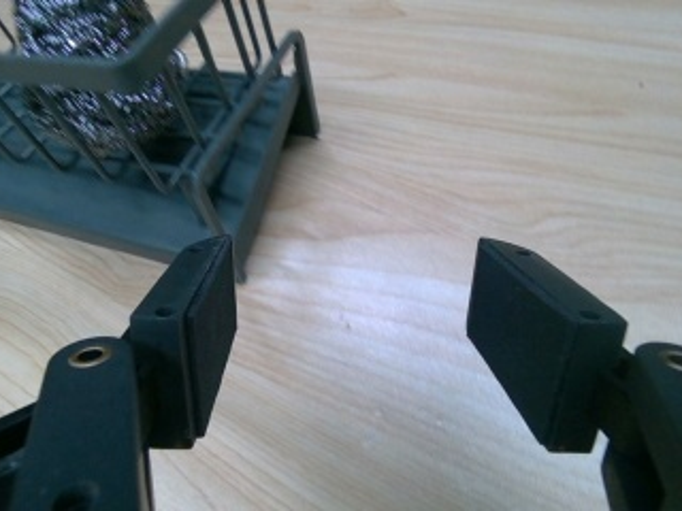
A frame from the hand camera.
Query: Compare the depth of pixel (604, 256) and pixel (587, 399); which is closer to the camera?
Result: pixel (587, 399)
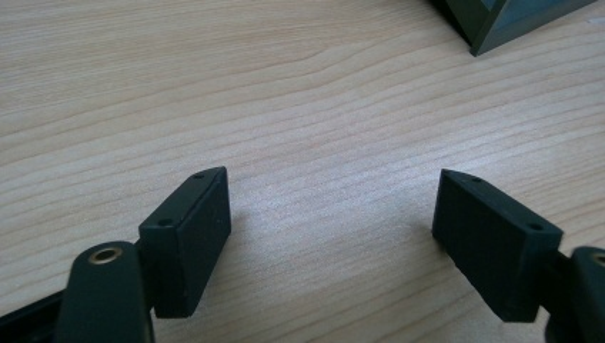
Query: Compare the depth of pixel (508, 139) and pixel (291, 20); which is closer to the camera?
Result: pixel (508, 139)
